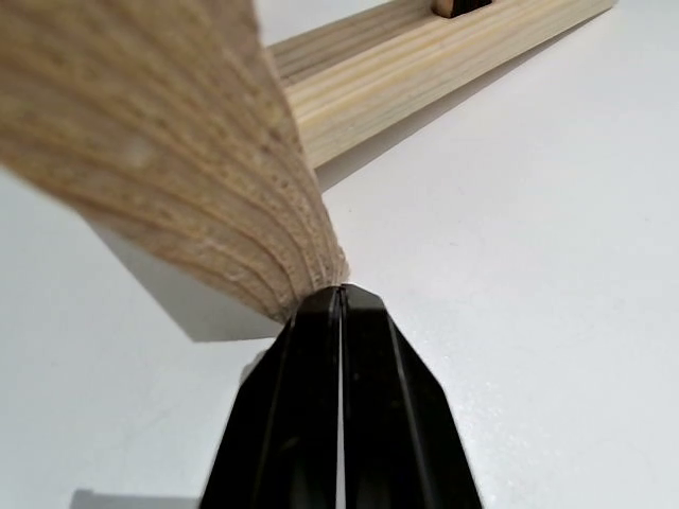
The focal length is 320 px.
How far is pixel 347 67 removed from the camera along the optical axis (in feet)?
0.394

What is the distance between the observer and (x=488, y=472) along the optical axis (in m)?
0.085

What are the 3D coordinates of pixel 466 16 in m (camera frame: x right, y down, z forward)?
(0.053, -0.107, 0.134)

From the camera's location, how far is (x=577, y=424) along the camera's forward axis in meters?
0.088

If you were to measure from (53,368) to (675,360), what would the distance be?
19.6 centimetres

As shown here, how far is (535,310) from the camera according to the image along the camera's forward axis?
104mm

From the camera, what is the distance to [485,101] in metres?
0.152

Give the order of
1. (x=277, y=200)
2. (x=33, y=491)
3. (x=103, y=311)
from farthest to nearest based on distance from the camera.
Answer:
(x=103, y=311) → (x=33, y=491) → (x=277, y=200)

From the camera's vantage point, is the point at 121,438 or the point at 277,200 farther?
the point at 121,438

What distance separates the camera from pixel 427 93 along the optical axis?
0.434 feet

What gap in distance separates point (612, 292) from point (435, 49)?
109mm

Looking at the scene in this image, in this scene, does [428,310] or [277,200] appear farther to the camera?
[428,310]

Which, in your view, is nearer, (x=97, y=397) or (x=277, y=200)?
(x=277, y=200)

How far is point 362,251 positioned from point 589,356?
0.077 metres

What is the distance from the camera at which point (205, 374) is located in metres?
0.104

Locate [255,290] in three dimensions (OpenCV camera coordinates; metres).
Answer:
(-0.021, 0.004, 0.081)

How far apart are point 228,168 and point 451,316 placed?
8.0cm

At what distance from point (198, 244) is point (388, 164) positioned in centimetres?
9.8

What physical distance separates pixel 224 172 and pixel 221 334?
0.066 metres

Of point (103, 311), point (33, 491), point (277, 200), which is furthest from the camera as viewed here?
point (103, 311)

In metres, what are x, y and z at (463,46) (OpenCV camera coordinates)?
(0.050, -0.092, 0.130)

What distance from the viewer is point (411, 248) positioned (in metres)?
0.117

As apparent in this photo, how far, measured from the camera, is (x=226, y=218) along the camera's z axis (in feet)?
0.211
